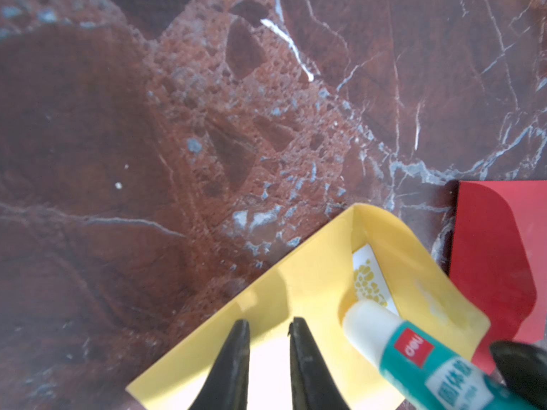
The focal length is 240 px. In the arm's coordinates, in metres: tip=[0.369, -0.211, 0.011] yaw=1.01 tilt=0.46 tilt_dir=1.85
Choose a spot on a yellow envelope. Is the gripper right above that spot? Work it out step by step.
Yellow envelope: at (298, 286)
Spot straight below the gripper: (265, 323)
Gap right in the image ~ 0.015 m
Gap up in the image ~ 0.013 m
Image right, in the arm's axes = (cos(yaw), sin(yaw)) = (cos(1.01), sin(1.01)) = (0.532, 0.847)
Image up, in the arm's axes = (-sin(yaw), cos(yaw)) = (-0.847, 0.532)
Move = gap right * image right + gap up * image up = 0.015 * (0.532, 0.847) + 0.013 * (-0.847, 0.532) = (-0.003, 0.020) m
New position = tip + move = (0.369, -0.211) + (-0.003, 0.020) = (0.366, -0.191) m
Length of the move = sqrt((-0.003)**2 + 0.020**2) = 0.02022 m
Lined up (within 0.02 m)? 0.02022 >= 0.02, so no
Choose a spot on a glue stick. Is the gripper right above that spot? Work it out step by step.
Glue stick: at (409, 348)
Spot straight below the gripper: (265, 323)
Gap right in the image ~ 0.049 m
Gap up in the image ~ -0.002 m
Image right, in the arm's axes = (cos(yaw), sin(yaw)) = (cos(1.01), sin(1.01)) = (0.532, 0.847)
Image up, in the arm's axes = (-sin(yaw), cos(yaw)) = (-0.847, 0.532)
Move = gap right * image right + gap up * image up = 0.049 * (0.532, 0.847) + (-0.002) * (-0.847, 0.532) = (0.028, 0.040) m
New position = tip + move = (0.369, -0.211) + (0.028, 0.040) = (0.397, -0.171) m
Length of the move = sqrt(0.028**2 + 0.040**2) = 0.049 m
Lined up (within 0.02 m)? 0.049 >= 0.02, so no
